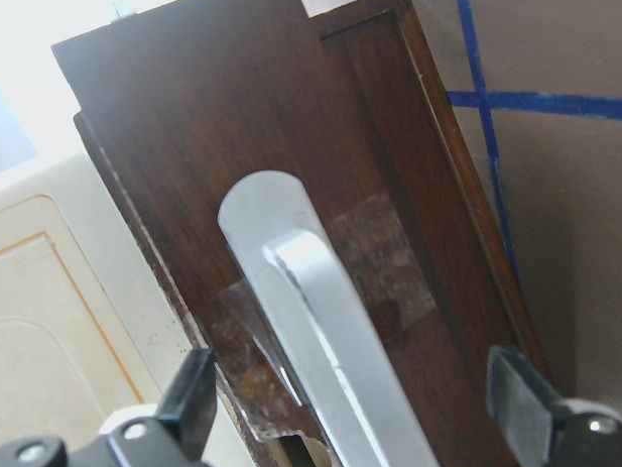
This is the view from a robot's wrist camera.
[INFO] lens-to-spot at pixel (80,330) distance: 26.1 centimeters
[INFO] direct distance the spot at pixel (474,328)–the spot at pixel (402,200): 10.0 centimeters
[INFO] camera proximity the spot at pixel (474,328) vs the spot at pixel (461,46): the spot at pixel (461,46)
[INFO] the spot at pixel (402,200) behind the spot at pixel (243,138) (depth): 13.8 centimeters
